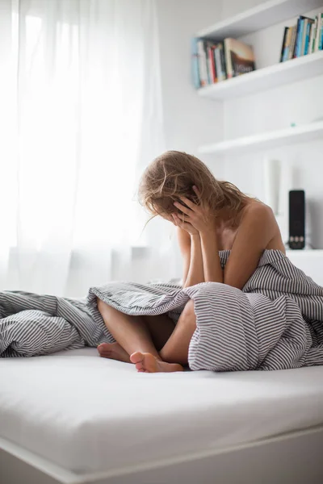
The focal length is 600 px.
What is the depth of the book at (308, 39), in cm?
277.9
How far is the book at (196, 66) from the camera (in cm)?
329.5
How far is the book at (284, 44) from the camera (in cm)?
290.0
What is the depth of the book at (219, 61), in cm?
320.7
